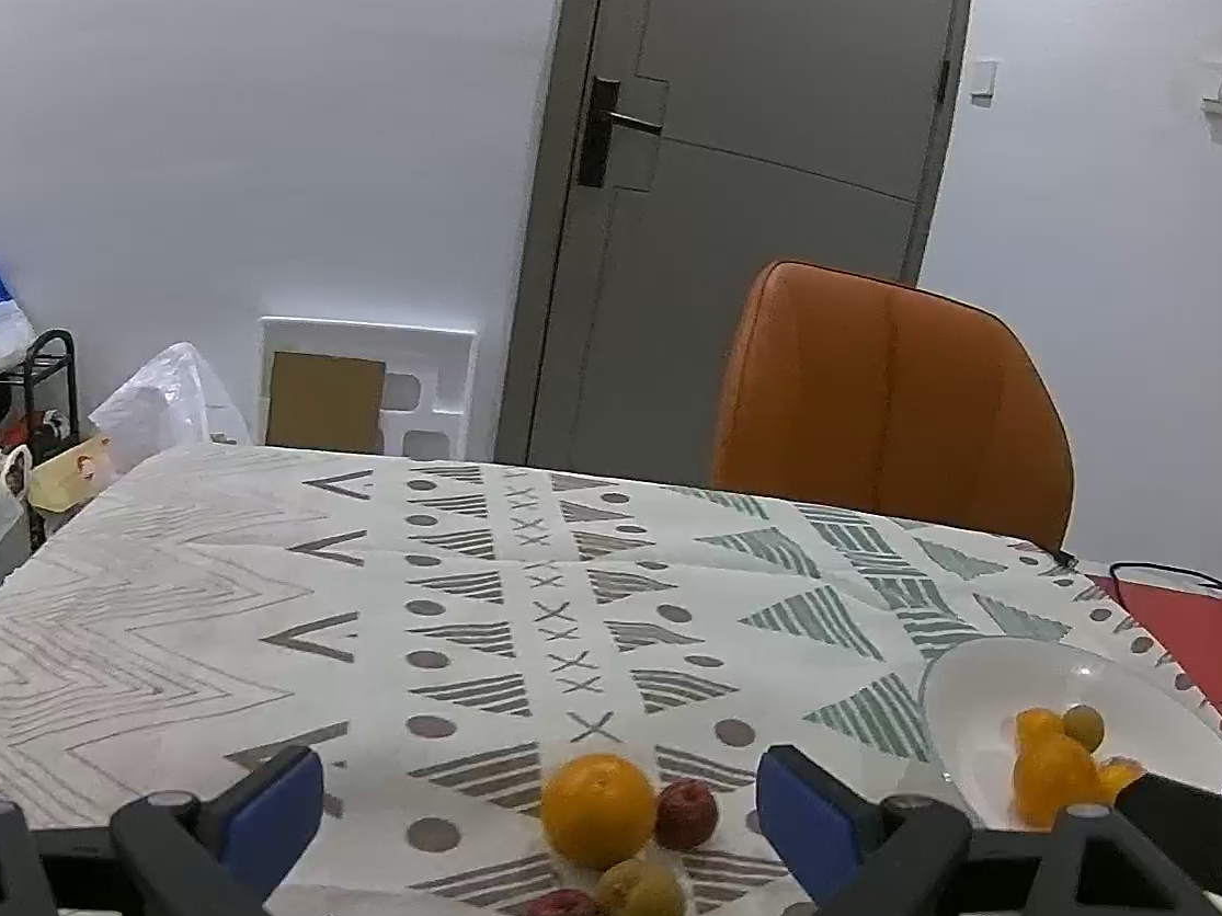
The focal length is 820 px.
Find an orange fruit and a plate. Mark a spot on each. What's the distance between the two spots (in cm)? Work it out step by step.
Orange fruit: at (596, 803), depth ≈ 25.1 cm
Plate: at (974, 690), depth ≈ 34.1 cm
Difference across the image ≈ 18.5 cm
Depth difference = 34.1 - 25.1 = 9.0 cm
Distance = sqrt(difference across the image^2 + depth difference^2) = sqrt(18.5^2 + 9.0^2) = 20.6 cm
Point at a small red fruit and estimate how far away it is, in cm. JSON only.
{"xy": [688, 803], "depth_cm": 27.1}
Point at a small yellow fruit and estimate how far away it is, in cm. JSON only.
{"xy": [639, 893], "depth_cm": 23.1}
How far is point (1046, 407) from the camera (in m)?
0.80
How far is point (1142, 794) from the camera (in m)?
0.14
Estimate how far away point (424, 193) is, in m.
1.52
